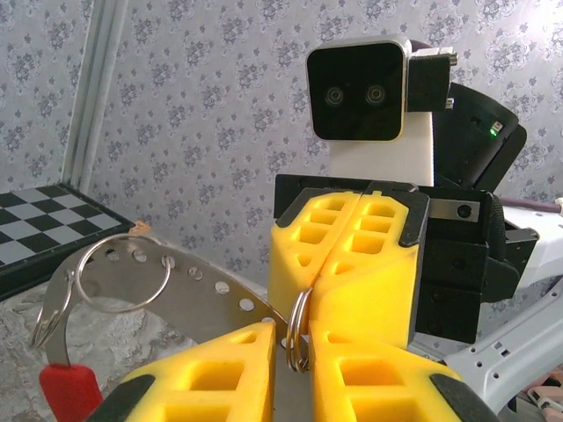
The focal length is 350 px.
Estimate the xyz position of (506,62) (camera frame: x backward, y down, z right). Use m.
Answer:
(-0.572, -0.249, 0.369)

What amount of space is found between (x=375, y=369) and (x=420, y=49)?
0.13 m

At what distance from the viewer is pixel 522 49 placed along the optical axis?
1.844 feet

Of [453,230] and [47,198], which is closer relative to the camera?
[453,230]

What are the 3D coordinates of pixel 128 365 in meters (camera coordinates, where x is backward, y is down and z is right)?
(-0.422, 0.190, -0.194)

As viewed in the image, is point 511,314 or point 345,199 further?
point 511,314

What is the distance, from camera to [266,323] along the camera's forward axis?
0.285ft

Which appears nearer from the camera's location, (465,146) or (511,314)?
(465,146)

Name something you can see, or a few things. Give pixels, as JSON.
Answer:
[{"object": "small steel split ring", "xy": [298, 338]}, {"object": "thin wire ring", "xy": [168, 268]}]

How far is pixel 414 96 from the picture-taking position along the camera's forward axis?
0.475 feet

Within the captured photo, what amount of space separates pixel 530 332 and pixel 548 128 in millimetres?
392

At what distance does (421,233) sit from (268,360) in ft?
0.23

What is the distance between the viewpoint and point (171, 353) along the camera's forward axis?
463 mm

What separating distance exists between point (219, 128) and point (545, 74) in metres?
0.59

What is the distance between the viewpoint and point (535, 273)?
279 millimetres

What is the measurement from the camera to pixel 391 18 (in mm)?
591

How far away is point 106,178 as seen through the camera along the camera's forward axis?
795mm

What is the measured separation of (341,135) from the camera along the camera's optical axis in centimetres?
16.2
